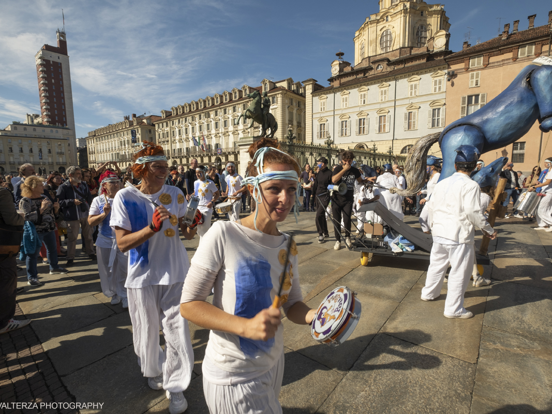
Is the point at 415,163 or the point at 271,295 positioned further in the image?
the point at 415,163

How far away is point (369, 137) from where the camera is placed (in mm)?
33661

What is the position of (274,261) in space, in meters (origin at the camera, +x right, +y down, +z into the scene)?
(-0.01, 0.27, 1.40)

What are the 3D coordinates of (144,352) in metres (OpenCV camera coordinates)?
(-1.13, 1.24, 2.37)

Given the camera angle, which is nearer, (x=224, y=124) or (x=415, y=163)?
(x=415, y=163)

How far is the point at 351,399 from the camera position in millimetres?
2294

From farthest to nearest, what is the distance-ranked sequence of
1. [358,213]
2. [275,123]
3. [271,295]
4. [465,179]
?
[275,123] → [358,213] → [465,179] → [271,295]

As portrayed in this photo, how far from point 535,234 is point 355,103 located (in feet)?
98.3

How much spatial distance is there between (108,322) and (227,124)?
51957mm

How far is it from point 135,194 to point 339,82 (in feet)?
133

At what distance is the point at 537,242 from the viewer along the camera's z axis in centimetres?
678

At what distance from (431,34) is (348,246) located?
51.0 meters

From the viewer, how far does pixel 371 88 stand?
1297 inches

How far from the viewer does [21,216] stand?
3641 mm

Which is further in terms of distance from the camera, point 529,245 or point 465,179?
point 529,245

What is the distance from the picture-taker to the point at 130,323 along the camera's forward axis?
352 centimetres

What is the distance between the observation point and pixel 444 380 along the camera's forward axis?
2.46 metres

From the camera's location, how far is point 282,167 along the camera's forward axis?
1375mm

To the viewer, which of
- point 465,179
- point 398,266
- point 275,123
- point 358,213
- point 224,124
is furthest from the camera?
point 224,124

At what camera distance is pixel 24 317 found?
384cm

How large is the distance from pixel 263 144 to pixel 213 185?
16.9 feet

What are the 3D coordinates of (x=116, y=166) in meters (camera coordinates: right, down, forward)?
(-2.75, -0.69, 4.74)

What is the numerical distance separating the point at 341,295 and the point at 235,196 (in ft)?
4.80
